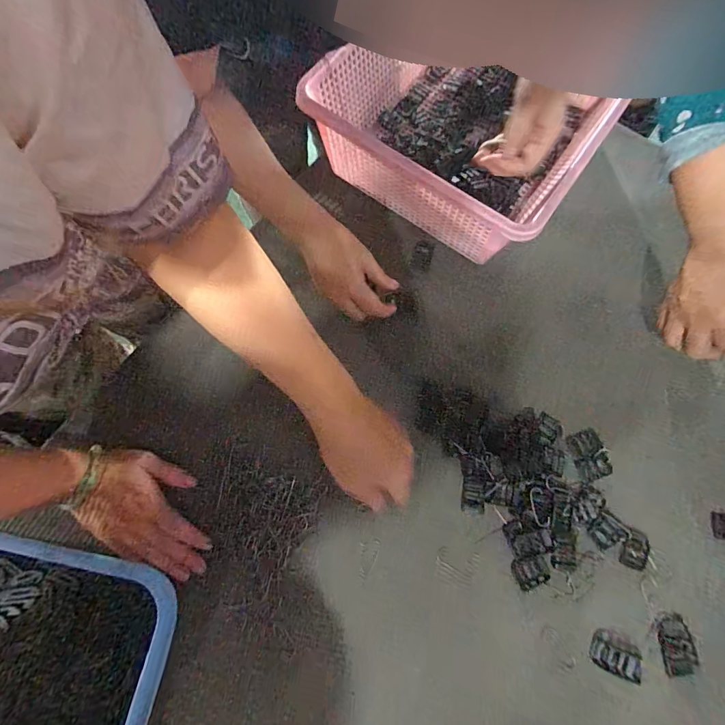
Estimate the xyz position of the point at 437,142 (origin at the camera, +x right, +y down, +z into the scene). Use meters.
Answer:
(0.107, -0.312, 0.574)

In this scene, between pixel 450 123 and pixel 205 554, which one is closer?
pixel 205 554

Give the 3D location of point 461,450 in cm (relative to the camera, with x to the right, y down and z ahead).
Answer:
(11.1, 9.9, 45.7)

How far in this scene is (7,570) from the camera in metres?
0.408

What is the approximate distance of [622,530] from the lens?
439 millimetres

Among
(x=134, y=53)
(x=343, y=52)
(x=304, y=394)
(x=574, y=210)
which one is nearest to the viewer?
(x=134, y=53)

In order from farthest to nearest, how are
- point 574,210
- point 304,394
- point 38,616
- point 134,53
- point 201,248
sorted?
point 574,210 → point 38,616 → point 304,394 → point 201,248 → point 134,53

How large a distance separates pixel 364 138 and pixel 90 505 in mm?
472

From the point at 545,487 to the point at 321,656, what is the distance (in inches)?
11.55

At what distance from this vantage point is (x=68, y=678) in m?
0.394

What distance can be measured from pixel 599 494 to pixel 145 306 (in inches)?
22.83

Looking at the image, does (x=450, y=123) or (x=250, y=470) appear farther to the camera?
(x=450, y=123)

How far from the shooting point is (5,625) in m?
0.394

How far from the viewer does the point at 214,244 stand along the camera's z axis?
0.990 feet

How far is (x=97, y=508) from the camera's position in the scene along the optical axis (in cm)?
41.4

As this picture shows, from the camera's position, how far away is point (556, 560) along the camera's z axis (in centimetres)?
43.0

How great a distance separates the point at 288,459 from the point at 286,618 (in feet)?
0.524

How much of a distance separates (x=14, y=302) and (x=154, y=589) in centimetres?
25.7

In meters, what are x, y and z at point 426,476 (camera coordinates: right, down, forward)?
(0.071, 0.126, 0.449)

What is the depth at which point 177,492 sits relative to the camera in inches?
16.86

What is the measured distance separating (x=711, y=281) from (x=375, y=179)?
1.237 feet

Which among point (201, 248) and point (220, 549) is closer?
point (201, 248)

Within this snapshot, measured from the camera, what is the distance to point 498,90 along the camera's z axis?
0.588m
